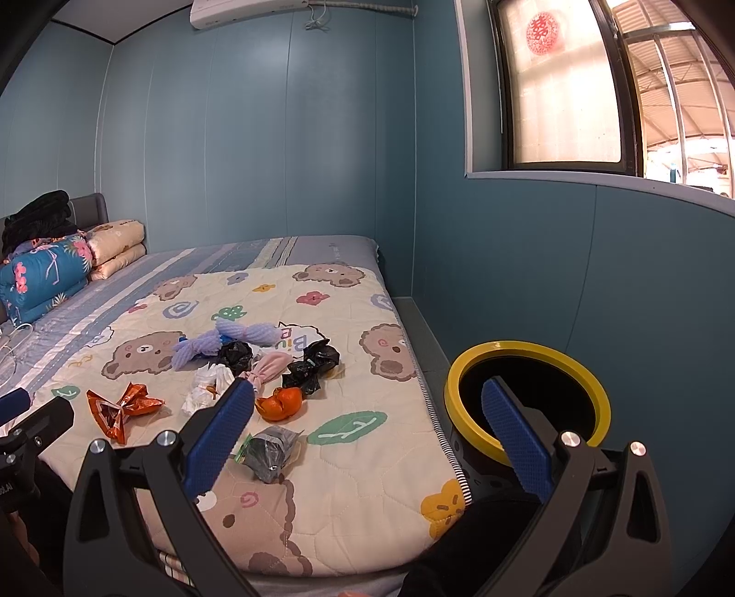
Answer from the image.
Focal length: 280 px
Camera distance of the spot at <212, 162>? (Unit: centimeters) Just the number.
157.8
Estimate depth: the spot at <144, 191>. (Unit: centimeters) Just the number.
155.7
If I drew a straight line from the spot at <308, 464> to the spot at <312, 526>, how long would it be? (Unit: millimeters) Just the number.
87
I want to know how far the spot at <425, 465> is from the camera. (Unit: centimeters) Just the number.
26.5
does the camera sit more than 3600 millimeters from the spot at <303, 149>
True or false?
False.
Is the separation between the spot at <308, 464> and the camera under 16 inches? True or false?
True.
